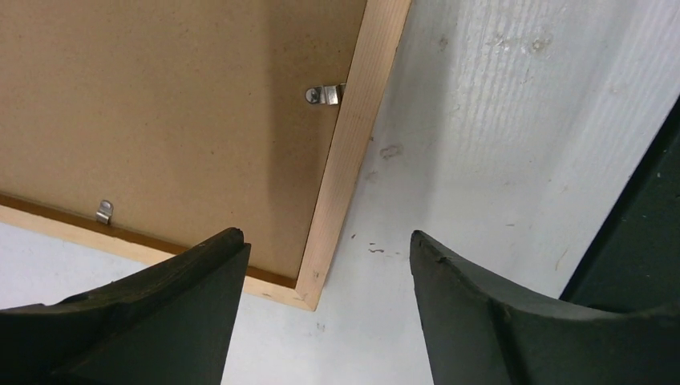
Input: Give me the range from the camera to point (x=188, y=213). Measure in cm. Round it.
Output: 20 centimeters
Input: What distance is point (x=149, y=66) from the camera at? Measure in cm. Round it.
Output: 16 centimeters
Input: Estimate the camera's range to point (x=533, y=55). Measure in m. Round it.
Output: 0.14 meters
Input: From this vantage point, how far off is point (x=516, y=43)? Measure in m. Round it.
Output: 0.13 meters
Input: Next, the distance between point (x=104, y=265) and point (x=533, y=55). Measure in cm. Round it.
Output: 29 centimeters
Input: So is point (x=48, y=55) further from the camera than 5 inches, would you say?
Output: yep
